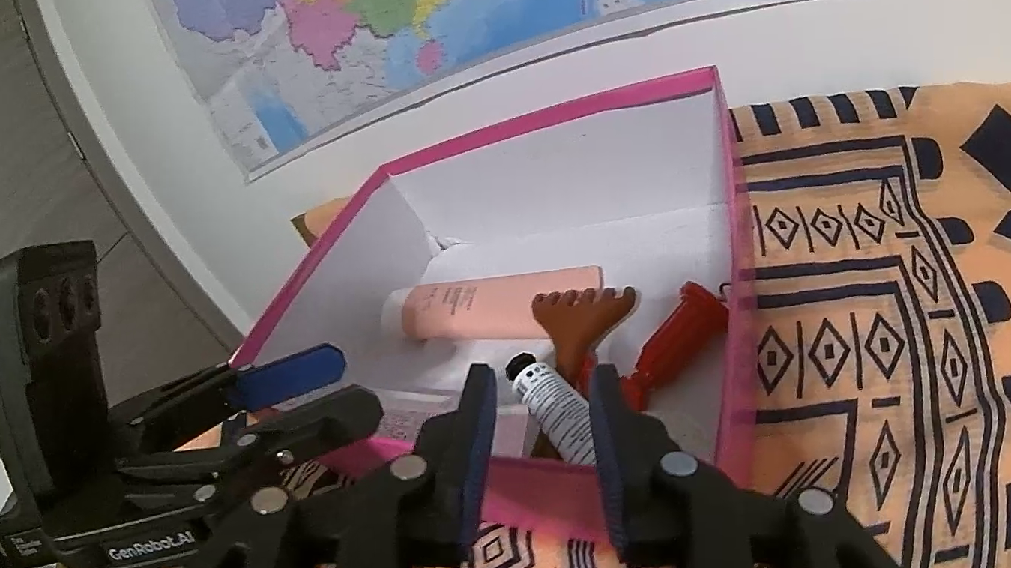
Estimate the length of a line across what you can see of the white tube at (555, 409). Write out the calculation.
Real size ≈ 2.3 cm
Edge pixels: (538, 422), (578, 394)
Size in the image = √((578 - 538)² + (422 - 394)²) = 49 px
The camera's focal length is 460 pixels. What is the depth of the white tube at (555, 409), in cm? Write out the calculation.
Distance = focal length · real size / size in the image = 460 · 2.3 / 49 = 21.6 cm
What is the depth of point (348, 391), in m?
0.143
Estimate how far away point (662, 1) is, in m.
0.284
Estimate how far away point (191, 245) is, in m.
1.131
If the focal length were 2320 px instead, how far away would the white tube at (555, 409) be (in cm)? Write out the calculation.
Distance = focal length · real size / size in the image = 2320 · 2.3 / 49 = 108.9 cm
